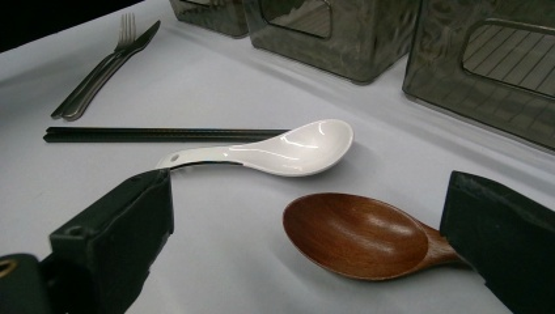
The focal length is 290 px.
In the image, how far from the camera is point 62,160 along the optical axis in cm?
22.6

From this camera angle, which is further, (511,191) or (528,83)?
(528,83)

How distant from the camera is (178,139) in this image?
216 millimetres

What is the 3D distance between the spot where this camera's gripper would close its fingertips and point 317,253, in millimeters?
40

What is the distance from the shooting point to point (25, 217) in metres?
0.189

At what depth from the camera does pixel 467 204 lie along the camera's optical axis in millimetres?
75

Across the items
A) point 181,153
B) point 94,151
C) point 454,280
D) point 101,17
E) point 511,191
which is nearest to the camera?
point 511,191

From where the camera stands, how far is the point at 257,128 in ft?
0.696

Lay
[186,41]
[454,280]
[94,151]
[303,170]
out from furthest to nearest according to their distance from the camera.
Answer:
[186,41], [94,151], [303,170], [454,280]

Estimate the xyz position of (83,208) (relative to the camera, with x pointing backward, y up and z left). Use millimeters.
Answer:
(-185, -34, 127)

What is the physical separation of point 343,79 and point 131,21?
0.313 meters

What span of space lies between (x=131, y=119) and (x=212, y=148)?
112 millimetres

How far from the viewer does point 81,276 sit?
0.054 m

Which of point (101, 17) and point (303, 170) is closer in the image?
point (303, 170)

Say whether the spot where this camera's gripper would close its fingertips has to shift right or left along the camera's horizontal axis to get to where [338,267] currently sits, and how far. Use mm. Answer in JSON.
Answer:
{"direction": "right", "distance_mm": 18}

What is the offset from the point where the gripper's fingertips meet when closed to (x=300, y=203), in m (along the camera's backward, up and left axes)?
(-0.028, -0.016, -0.003)

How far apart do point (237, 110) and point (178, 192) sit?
0.279 feet

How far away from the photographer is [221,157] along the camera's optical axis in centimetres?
17.8

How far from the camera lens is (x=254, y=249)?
0.478 feet

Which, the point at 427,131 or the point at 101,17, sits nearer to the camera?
the point at 427,131

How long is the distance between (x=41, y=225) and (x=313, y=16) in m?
0.324

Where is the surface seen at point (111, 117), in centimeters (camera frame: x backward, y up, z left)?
(-25.9, 3.7, 15.1)

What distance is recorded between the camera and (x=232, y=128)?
0.217m

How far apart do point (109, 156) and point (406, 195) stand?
21.2cm

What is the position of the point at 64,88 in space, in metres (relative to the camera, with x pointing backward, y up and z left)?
(-0.316, 0.077, 0.238)

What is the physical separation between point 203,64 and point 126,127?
4.16 inches

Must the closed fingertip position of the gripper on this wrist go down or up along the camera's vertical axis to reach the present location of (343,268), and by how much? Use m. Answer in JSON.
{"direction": "down", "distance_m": 0.042}
